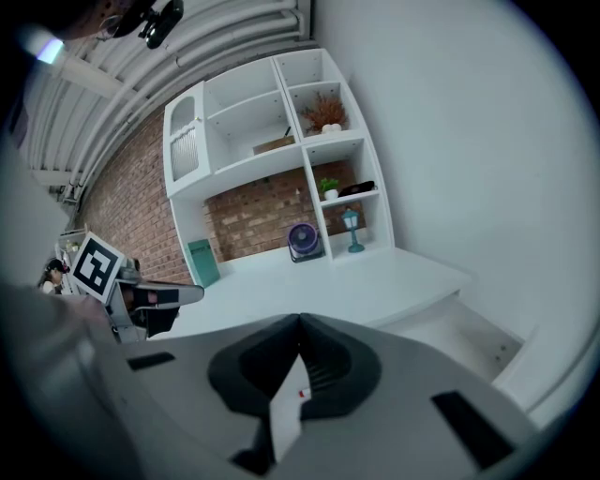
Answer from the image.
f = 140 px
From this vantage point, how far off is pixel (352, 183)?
78.6 centimeters.
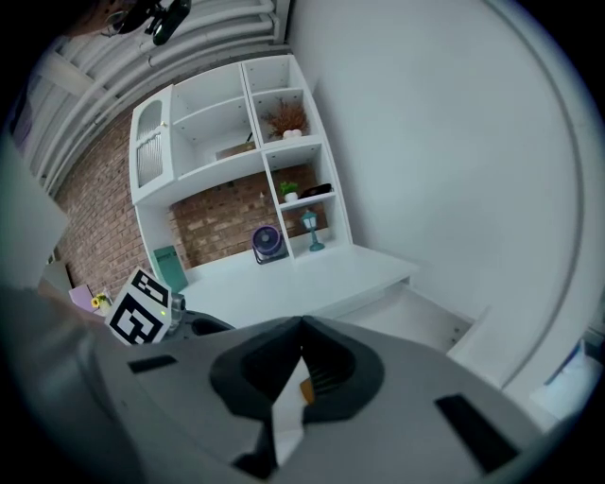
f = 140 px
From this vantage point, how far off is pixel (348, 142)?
64.2 centimeters.
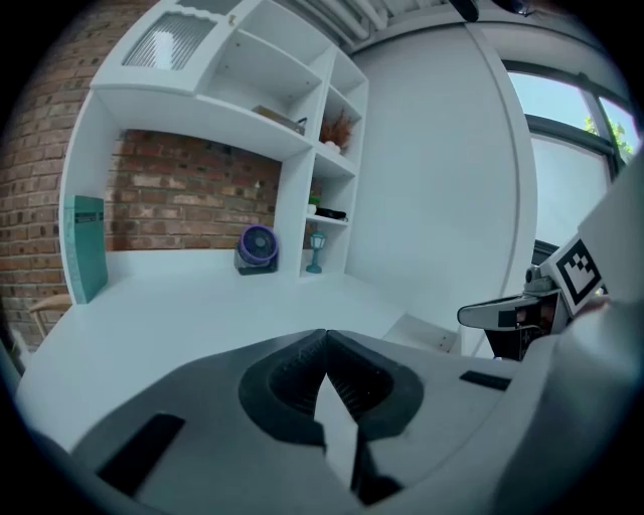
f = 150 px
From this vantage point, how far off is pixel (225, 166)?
53.1 centimeters.
